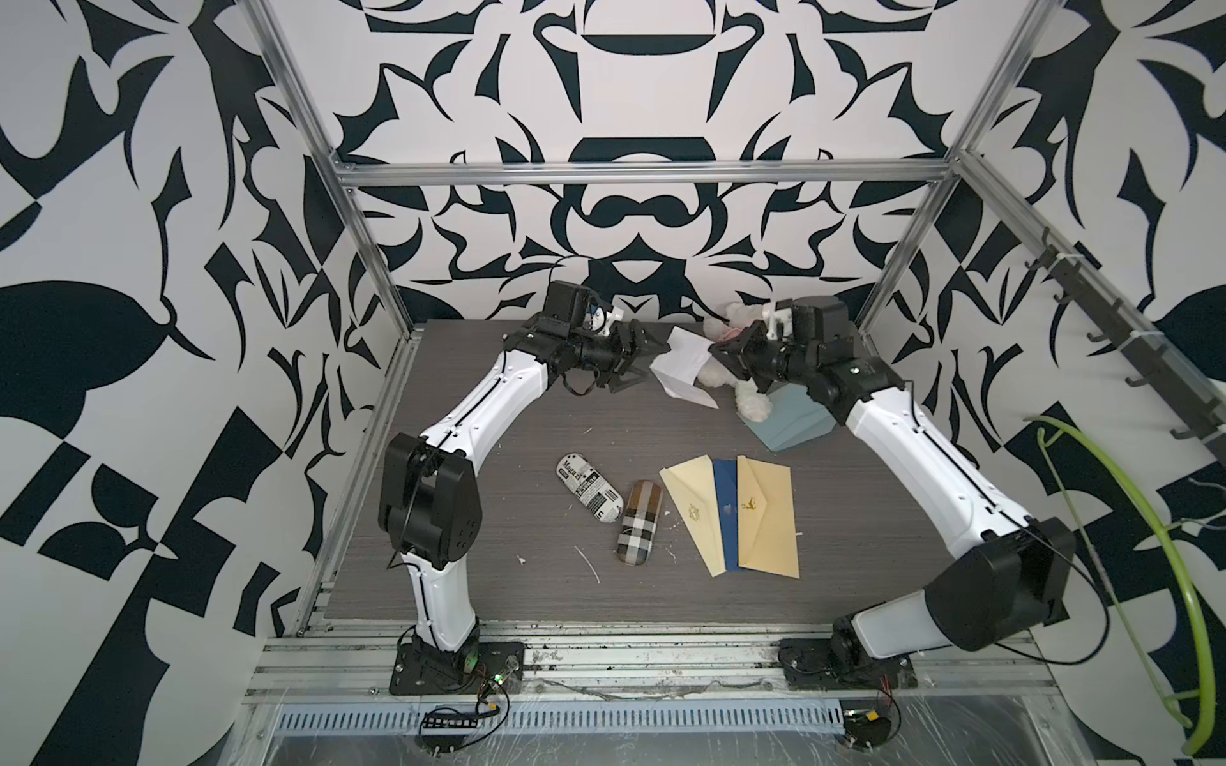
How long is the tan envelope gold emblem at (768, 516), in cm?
20.6
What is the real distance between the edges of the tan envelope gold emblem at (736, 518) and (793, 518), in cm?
11.4
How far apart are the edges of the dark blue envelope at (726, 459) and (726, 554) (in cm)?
18.4
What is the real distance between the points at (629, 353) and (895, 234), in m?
0.732
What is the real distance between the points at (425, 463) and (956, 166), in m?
1.046
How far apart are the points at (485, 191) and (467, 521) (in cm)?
71.1
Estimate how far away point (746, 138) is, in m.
0.910
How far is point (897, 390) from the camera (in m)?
0.546
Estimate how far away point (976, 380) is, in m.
0.885
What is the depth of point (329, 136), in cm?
89.1
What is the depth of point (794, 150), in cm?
92.8
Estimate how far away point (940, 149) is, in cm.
92.5
